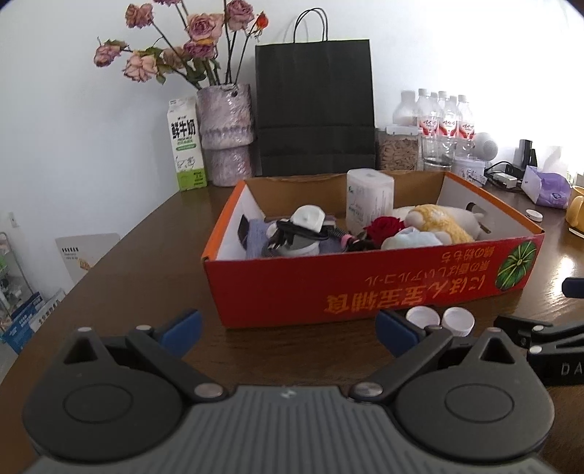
Operator: what depth is the red cardboard box seen at (365, 288) at
Measure in cm. Number only.
Robot: 20.1
Operator: If you measured from the camera, would the upright white container seen at (369, 197) or pixel (79, 244) be closer?
Robot: upright white container seen at (369, 197)
Operator: Looking at this photo, what's the depth of pixel (274, 320) in cm? Number only.
Robot: 21.8
Operator: Camera-to-black paper bag seen at (316, 109) range in cm? Number only.
Robot: 53.4
Operator: how much behind pixel (514, 189) is pixel (507, 162)
Measure in cm. Number only.
Robot: 10.1
Operator: Range to the milk carton seen at (186, 144) in cm? Number only.
Robot: 59.6
Operator: Figure out whether pixel (252, 319) or pixel (486, 98) is nearer the camera.
Robot: pixel (252, 319)
Operator: Pixel (281, 10) closer than 22 centimetres to the lens? Yes or no?
Robot: No
